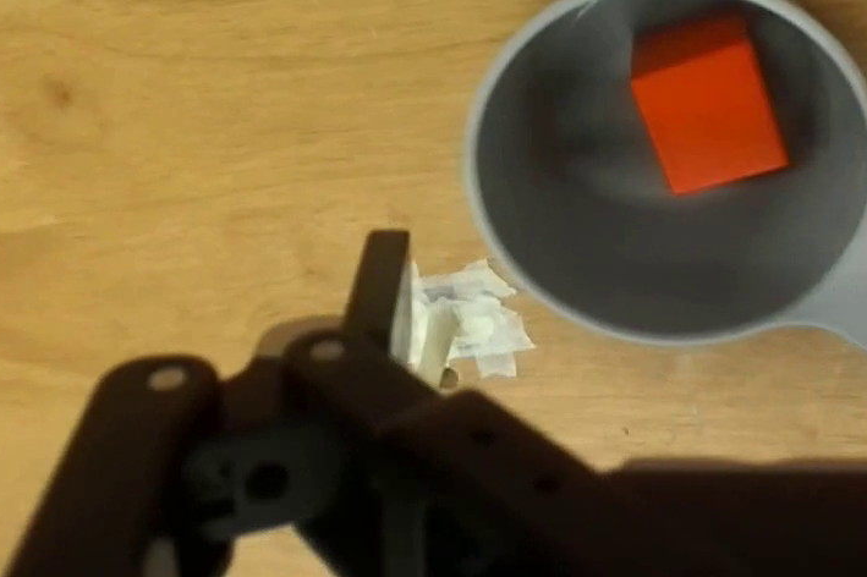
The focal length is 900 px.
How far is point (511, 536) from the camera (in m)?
0.079
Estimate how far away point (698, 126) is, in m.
0.207
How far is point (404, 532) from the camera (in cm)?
9.7
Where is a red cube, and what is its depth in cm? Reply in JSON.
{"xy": [715, 115], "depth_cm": 20.5}
